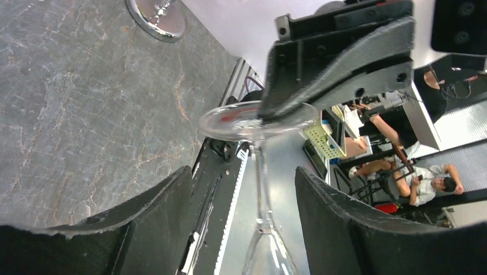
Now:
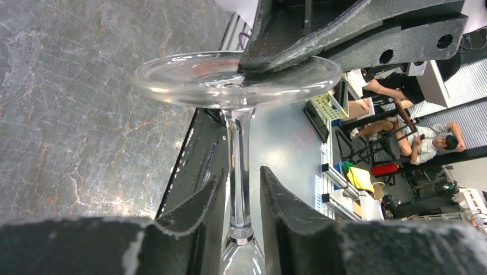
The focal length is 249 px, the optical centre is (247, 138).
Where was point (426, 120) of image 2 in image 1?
[424, 161]
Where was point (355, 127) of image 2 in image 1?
[353, 166]
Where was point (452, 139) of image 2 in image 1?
[450, 181]
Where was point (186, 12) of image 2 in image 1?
[198, 57]
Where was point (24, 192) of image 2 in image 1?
[44, 217]
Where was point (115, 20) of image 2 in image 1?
[137, 63]
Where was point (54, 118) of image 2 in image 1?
[77, 149]
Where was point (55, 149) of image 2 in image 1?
[75, 178]
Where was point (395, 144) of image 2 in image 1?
[393, 184]
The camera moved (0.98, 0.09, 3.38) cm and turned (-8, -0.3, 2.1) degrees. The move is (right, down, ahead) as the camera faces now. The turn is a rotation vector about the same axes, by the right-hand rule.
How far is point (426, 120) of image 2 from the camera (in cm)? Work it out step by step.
Match in image 1: (424, 161)
Lens distortion: small
Corrected for the turn = (424, 161) rotated by (8, 0.3, -2.1) degrees = (426, 120)
Shift in x = 426 − 426 = 0 px, too small to triangulate
Depth ≈ 361.4 cm
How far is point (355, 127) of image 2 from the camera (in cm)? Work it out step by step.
Match in image 1: (353, 166)
Lens distortion: small
Corrected for the turn = (353, 166) rotated by (8, 0.3, -2.1) degrees = (354, 127)
Shift in x = 354 − 355 = -1 px, too small to triangulate
Depth ≈ 358.7 cm
